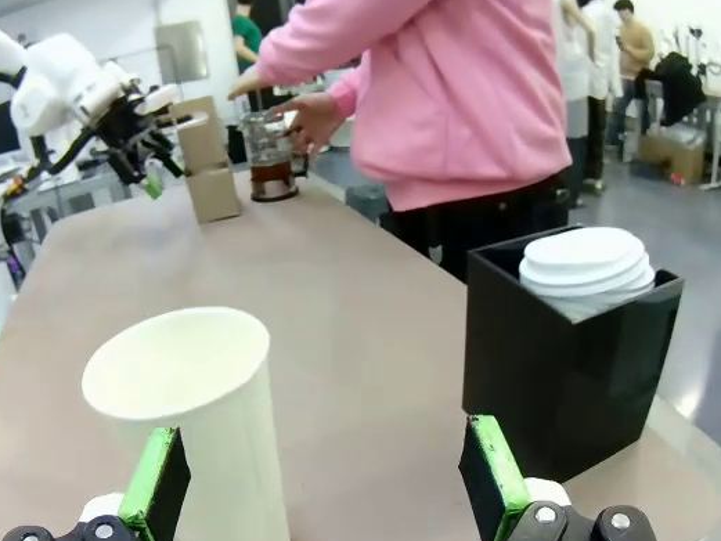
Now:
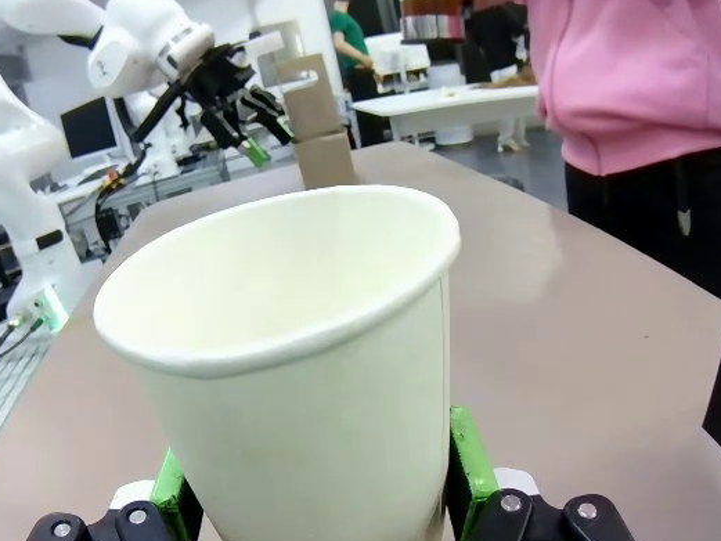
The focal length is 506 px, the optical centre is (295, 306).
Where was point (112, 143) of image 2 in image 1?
[16, 146]
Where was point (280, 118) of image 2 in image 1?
[174, 154]
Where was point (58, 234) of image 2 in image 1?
out of view
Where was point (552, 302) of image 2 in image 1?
[369, 317]
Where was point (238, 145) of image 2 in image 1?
[138, 183]
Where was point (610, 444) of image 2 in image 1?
[387, 416]
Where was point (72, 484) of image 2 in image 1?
[31, 455]
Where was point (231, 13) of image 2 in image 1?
[136, 11]
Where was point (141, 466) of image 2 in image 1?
[80, 439]
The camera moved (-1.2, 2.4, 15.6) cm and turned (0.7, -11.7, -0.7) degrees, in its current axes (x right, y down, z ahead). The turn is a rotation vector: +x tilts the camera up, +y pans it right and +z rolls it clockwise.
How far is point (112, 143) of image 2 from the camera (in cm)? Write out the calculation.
In image 1: (16, 146)
Lens distortion: too large to triangulate
Depth by eye ≈ 302.4 cm
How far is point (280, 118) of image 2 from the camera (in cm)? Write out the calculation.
In image 1: (174, 154)
Lens distortion: too large to triangulate
Depth by eye ≈ 73.4 cm
